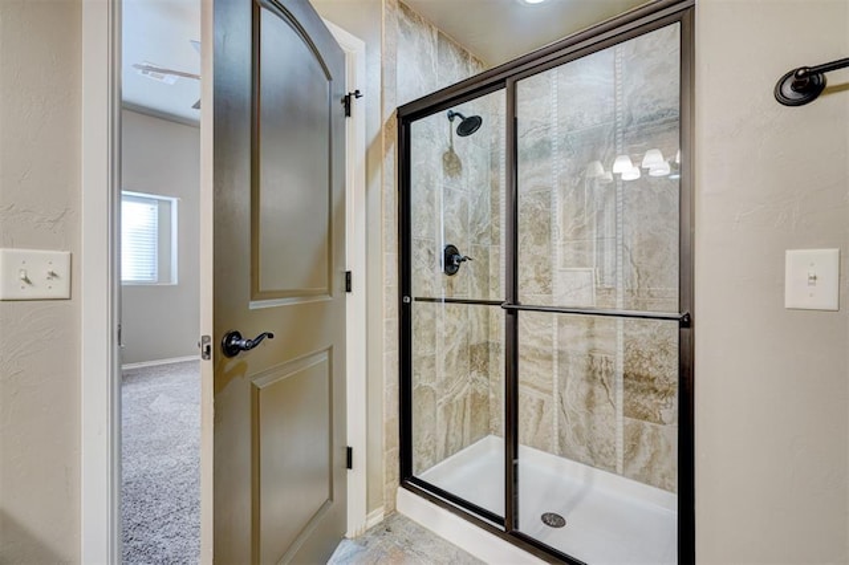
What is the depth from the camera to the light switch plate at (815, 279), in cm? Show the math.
Opposite edges: (812, 248), (812, 310)
True span parallel to the image plane: about 13.0 cm
Span in pixels = 310 - 248 = 62 px
Focal length: about 400 px
Distance from the camera = focal length * true span / span in pixels = 400 * 13.0 / 62 = 83.9 cm
